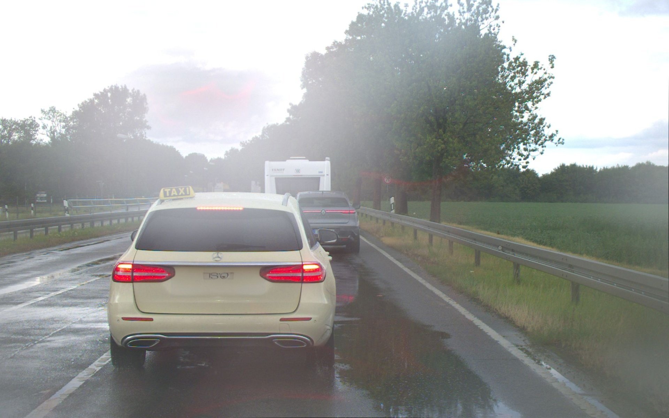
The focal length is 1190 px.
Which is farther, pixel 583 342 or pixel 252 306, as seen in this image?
pixel 583 342

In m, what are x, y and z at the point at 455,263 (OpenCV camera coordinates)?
(2.45, 1.16, 23.75)

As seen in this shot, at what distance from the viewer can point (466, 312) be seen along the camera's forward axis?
14.8 m

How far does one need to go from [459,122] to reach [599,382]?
44.5 metres

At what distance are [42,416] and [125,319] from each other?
1.04 metres

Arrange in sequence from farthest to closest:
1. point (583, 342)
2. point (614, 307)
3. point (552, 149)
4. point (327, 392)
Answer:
point (552, 149) > point (614, 307) > point (583, 342) > point (327, 392)

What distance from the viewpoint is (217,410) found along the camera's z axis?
864 centimetres

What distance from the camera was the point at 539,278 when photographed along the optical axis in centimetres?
1899

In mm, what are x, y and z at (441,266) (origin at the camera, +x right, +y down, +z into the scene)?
(2046, 1158, 22321)

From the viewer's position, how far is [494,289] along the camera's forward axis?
55.0 feet

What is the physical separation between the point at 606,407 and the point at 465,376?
4.54 feet

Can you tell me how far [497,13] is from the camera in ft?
182

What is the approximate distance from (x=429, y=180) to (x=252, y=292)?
62.3 metres

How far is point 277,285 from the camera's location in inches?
341

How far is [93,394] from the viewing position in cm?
884

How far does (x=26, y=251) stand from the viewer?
99.3 ft

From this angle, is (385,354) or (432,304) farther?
(432,304)

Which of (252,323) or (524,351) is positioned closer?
(252,323)

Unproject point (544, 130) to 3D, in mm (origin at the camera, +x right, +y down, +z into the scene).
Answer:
(9644, -3365, 54236)

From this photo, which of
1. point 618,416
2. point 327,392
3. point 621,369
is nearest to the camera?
point 618,416

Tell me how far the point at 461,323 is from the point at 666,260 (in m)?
22.4

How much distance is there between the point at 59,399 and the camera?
8.76 m

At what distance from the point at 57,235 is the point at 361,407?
1217 inches
